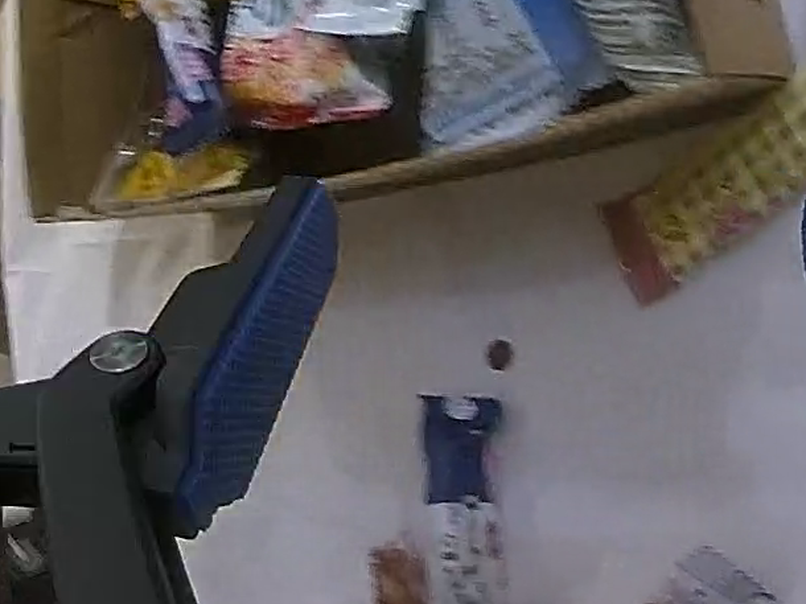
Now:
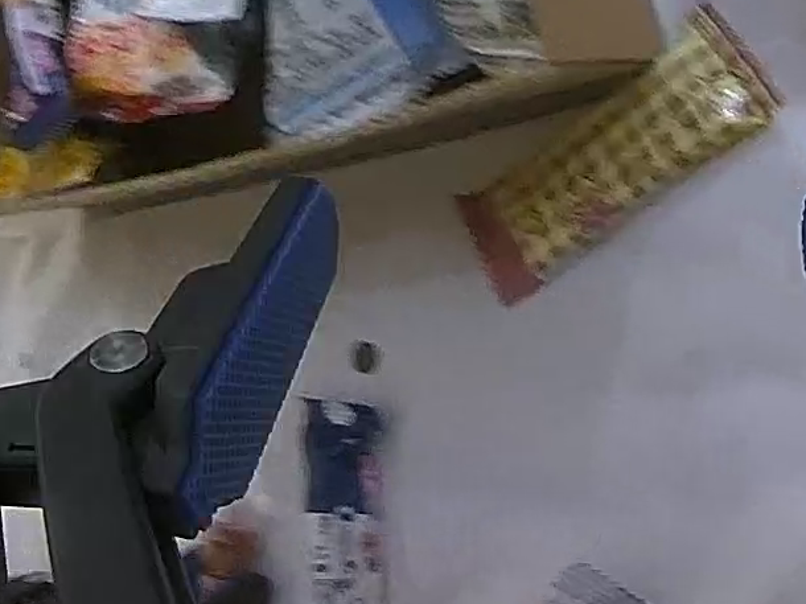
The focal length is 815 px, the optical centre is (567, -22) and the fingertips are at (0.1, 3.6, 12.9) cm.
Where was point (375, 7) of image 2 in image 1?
[531, 25]
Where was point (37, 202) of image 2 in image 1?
[176, 206]
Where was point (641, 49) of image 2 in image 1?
[778, 67]
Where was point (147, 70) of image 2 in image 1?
[304, 81]
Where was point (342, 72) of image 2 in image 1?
[498, 86]
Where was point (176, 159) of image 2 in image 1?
[327, 166]
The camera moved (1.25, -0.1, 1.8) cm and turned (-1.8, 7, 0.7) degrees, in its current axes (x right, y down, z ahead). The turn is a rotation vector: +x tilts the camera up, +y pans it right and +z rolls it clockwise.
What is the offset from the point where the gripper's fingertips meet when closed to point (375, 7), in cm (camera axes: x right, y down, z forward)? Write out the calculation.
Match in image 1: (531, 25)
Lens distortion: small
Without the rotation = (531, 25) rotated by (1.8, -7, -0.7) degrees = (431, 1)
Parallax in x = 431 − 375 = 56 px
Pixels from centre = 431 − 567 = -136 px
Depth = (focal length × move right − pixels from centre × move ahead) / parallax = (815 × 1.25 − (-136) × 1.8) / 56 = (1018.75 − (-244.8)) / 56 = 1263.55 / 56 = 22.6 cm
Right of the camera = (x − centre x) × depth / focal length = (375 − 567) × 22.6 / 815 = -5.3 cm
Down from the camera = (y − centre y) × depth / focal length = (7 − (-22)) × 22.6 / 815 = 0.8 cm
From the fingertips = (right, down, depth) − fingertips = (-5.3, 0.8, 22.6) − (0.1, 3.6, 12.9) = (-5.4, -2.8, 9.7) cm
Would closing now pinch that exact spot? no
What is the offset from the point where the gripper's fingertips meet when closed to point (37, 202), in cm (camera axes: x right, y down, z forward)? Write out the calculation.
Match in image 1: (176, 206)
Lens distortion: too large to triangulate
Depth ≈ 20.0 cm
Right of the camera ≈ -15.9 cm
Down from the camera ≈ 6.7 cm
From the fingertips = (right, down, depth) − fingertips = (-15.9, 6.7, 20.0) − (0.1, 3.6, 12.9) = (-16.0, 3.1, 7.1) cm
Would closing now pinch that exact spot? no
